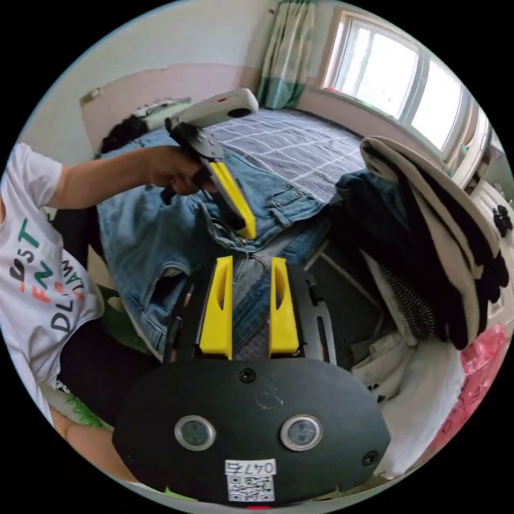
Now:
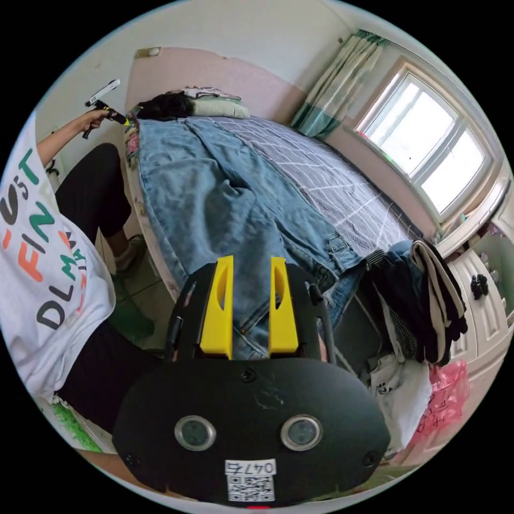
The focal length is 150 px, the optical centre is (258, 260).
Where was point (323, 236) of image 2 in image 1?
[266, 194]
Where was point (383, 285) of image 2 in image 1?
[352, 230]
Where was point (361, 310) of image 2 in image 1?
[337, 273]
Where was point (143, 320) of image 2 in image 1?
hidden
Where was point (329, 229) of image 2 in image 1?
[277, 184]
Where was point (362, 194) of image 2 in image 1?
[344, 146]
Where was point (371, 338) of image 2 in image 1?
[360, 311]
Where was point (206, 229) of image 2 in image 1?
[131, 226]
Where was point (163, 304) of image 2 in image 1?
hidden
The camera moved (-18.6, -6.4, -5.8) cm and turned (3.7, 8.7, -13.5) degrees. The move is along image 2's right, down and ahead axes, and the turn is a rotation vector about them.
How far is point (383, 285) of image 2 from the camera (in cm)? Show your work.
Match in image 1: (352, 230)
Lens distortion: too large to triangulate
Estimated depth: about 29.5 cm
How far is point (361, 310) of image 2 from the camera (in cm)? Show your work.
Match in image 1: (337, 273)
Lens distortion: too large to triangulate
Estimated depth: about 34.0 cm
